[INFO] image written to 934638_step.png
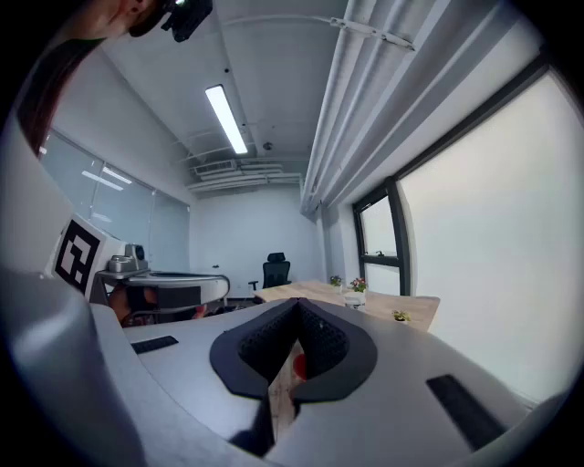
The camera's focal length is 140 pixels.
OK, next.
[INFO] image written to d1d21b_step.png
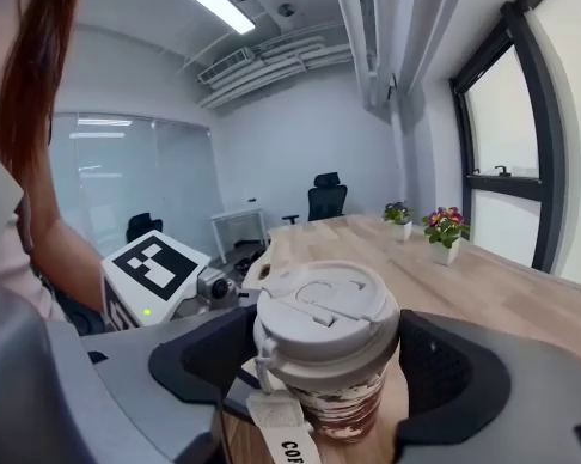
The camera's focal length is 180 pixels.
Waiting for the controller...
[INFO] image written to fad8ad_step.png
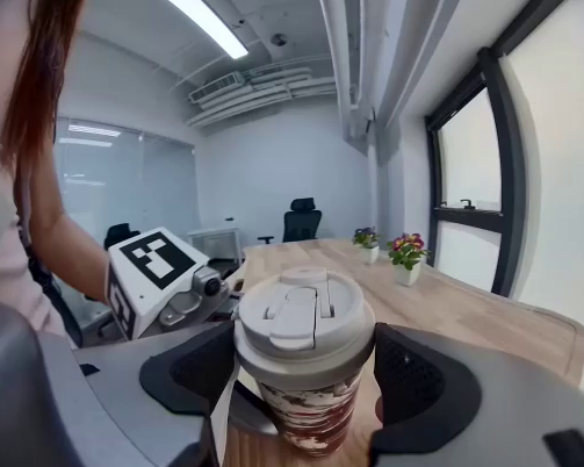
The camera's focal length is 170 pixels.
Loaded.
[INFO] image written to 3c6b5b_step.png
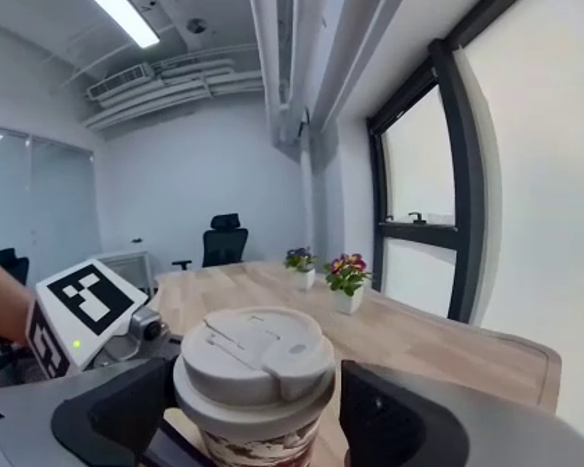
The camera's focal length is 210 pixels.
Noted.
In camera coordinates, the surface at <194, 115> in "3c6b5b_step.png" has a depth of 2.6 m.
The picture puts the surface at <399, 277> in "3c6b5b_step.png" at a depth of 1.5 m.
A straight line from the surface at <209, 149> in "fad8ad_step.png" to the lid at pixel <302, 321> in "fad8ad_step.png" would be 3.9 m long.
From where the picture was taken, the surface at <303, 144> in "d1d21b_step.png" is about 2.6 m away.
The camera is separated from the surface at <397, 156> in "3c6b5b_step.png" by 1.5 m.
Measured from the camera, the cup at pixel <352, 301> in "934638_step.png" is 0.5 m away.
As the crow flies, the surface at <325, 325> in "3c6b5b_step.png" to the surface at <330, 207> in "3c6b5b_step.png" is 1.8 m.
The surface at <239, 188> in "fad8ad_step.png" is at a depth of 3.1 m.
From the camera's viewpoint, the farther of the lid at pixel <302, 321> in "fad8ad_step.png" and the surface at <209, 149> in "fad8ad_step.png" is the surface at <209, 149> in "fad8ad_step.png".
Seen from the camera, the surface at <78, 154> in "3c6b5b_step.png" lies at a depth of 2.0 m.
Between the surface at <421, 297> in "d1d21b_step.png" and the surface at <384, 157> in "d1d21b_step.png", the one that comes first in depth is the surface at <421, 297> in "d1d21b_step.png".
